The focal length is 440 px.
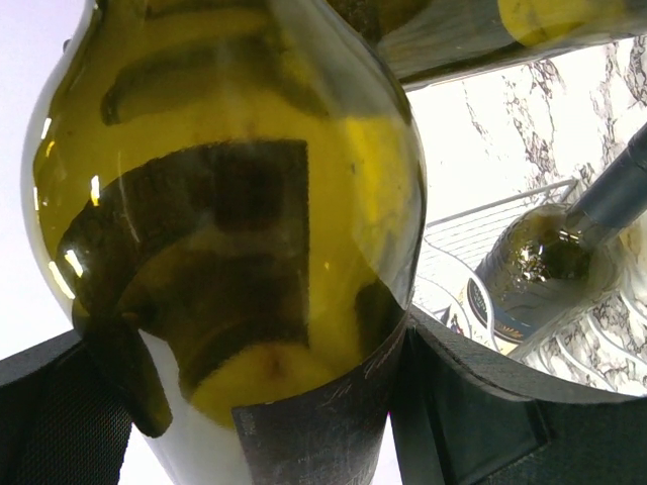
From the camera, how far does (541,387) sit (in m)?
0.073

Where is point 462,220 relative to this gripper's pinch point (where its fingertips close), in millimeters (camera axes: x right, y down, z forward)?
(169, -44, 341)

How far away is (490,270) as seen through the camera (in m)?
0.324

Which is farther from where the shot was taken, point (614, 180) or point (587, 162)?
point (587, 162)

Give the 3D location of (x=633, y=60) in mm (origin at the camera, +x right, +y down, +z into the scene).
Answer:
(177, -105, 267)

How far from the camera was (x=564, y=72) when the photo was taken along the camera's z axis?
0.313m

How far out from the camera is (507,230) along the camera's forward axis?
31.2 centimetres

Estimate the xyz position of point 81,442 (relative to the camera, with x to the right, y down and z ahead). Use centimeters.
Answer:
(-5.3, 4.4, 9.1)

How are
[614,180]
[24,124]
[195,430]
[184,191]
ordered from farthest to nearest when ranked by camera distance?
1. [24,124]
2. [614,180]
3. [195,430]
4. [184,191]

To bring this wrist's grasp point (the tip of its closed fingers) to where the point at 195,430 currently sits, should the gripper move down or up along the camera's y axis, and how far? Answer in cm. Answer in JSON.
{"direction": "down", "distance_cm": 1.7}

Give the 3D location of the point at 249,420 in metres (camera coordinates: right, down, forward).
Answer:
(-0.014, 0.034, 0.082)

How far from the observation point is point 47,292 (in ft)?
1.915

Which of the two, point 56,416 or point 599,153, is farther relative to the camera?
point 599,153

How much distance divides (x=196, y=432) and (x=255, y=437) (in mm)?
12

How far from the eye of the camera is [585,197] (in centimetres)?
25.8

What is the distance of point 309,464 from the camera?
0.097 m

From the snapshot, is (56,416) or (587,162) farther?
(587,162)

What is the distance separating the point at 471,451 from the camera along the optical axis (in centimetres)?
8.0

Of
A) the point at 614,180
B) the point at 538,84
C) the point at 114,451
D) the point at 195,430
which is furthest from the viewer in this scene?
the point at 538,84

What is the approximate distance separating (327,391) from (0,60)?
2.270 feet

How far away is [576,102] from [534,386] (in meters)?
0.298

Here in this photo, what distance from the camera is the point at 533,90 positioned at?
1.127 ft

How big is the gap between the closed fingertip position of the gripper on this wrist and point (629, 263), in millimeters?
274

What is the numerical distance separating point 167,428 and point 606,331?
0.353 meters

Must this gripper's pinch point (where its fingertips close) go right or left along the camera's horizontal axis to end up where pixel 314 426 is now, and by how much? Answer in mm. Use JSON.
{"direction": "right", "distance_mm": 18}

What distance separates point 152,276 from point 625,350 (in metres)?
0.366

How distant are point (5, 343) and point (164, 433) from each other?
0.637 m
